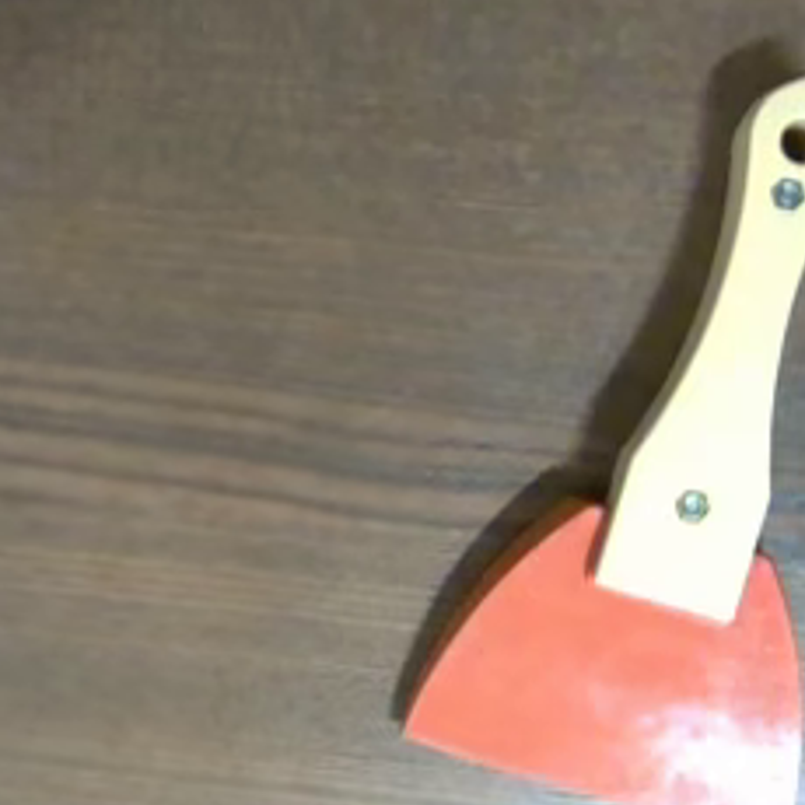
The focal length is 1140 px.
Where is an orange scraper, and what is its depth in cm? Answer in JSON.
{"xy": [614, 691], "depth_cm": 27.6}
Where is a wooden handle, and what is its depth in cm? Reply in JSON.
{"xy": [691, 488], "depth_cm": 26.8}
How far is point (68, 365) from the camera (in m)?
0.294
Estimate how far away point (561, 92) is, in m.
0.285
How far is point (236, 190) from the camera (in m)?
0.291
